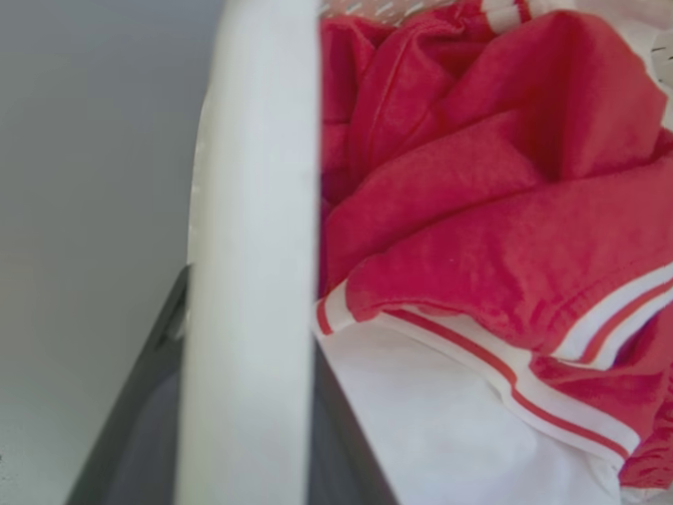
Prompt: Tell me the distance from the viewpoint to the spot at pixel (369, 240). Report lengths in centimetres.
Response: 16.9 centimetres

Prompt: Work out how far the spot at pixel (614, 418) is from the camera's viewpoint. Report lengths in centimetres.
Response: 18.9 centimetres

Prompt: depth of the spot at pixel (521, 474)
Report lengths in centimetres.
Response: 18.8 centimetres

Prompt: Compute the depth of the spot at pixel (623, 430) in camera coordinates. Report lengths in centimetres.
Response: 19.0 centimetres

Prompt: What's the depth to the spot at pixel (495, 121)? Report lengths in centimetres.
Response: 16.8 centimetres

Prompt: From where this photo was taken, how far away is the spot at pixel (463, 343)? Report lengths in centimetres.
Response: 17.5 centimetres

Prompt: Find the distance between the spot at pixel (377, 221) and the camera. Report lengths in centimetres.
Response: 16.8 centimetres

